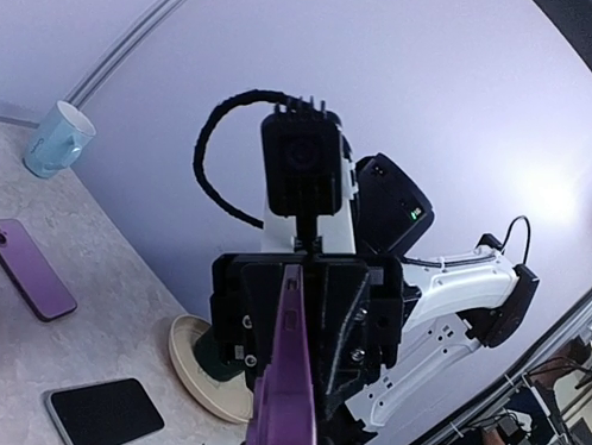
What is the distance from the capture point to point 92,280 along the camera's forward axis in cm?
53.2

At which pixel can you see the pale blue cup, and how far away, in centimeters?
[57,139], 55.7 centimeters

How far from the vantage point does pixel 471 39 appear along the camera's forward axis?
718mm

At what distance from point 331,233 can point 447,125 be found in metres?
0.606

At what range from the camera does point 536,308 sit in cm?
73.0

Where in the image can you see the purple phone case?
[284,436]

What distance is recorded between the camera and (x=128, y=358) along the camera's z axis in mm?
476

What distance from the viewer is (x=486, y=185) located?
28.76 inches

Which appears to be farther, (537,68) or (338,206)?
(537,68)

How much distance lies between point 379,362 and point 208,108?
2.188ft

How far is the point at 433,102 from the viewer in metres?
0.733

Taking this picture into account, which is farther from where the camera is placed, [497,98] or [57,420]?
[497,98]

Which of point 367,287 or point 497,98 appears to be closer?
point 367,287

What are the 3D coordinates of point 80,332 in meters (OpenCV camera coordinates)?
(-0.251, 0.126, 0.433)

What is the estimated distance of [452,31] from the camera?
72.1 centimetres

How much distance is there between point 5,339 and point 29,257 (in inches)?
5.32

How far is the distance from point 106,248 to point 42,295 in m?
0.224

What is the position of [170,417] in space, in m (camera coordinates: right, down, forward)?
(-0.151, 0.234, 0.455)

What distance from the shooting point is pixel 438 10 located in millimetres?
721
